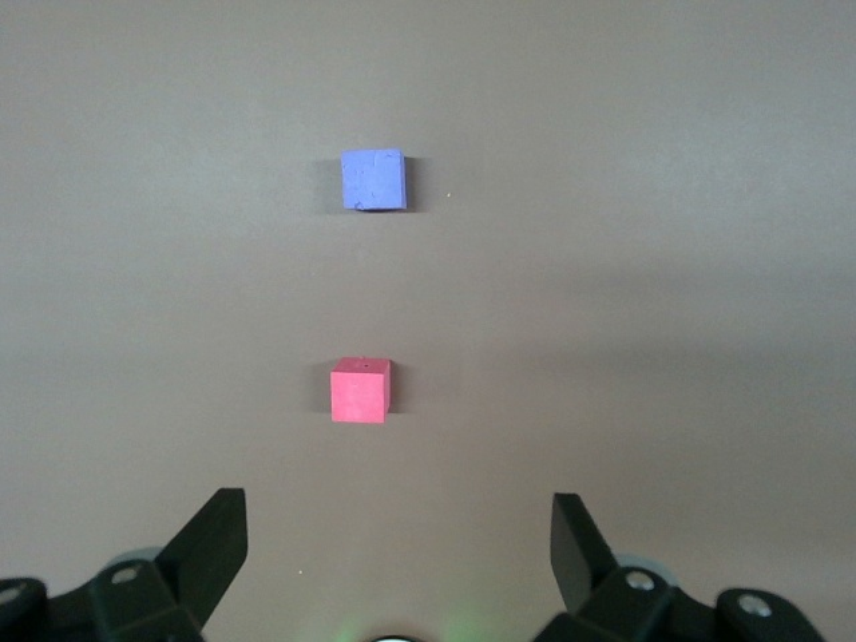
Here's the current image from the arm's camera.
I'm about to grab the red-pink cube at column 357, row 377. How wide is it?
Width-wise, the red-pink cube at column 357, row 377 comes in at 65 mm.
Jaw opening for the purple cube at column 372, row 173?
The real-world width of the purple cube at column 372, row 173 is close to 64 mm.
Range to the red-pink cube at column 357, row 377?
The range from the camera to the red-pink cube at column 357, row 377 is 578 mm.
